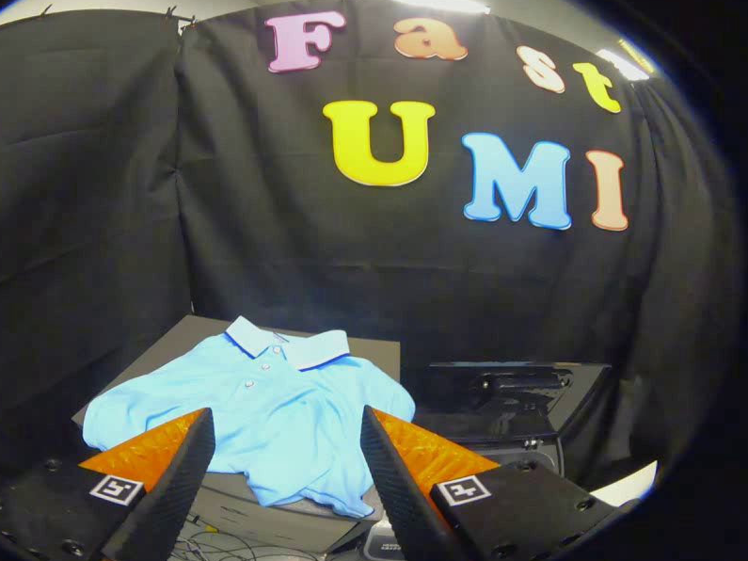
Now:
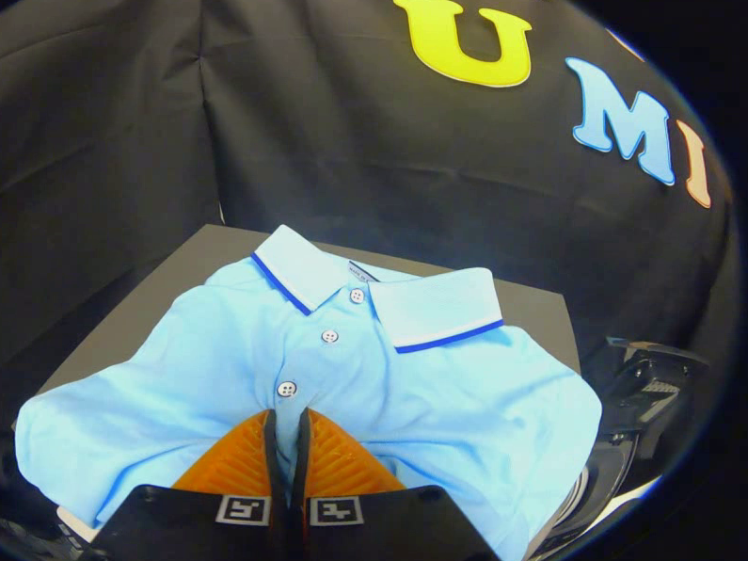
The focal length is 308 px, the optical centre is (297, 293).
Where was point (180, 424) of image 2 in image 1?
[177, 402]
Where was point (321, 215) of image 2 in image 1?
[269, 306]
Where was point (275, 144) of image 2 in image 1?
[232, 250]
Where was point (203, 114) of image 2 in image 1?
[179, 224]
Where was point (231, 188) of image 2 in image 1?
[201, 288]
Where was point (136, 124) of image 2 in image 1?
[131, 230]
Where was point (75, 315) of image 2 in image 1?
[76, 376]
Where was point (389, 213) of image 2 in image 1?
[321, 301]
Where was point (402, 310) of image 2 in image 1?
[298, 353]
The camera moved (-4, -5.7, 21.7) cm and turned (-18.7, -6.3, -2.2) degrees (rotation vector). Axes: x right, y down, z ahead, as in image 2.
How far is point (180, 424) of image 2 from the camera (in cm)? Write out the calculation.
Same point in image 1: (177, 402)
Lens distortion: too large to triangulate
Depth by eye ≈ 15.3 cm
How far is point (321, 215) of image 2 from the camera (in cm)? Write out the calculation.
Same point in image 1: (269, 306)
Lens distortion: too large to triangulate
Depth by eye ≈ 76.3 cm
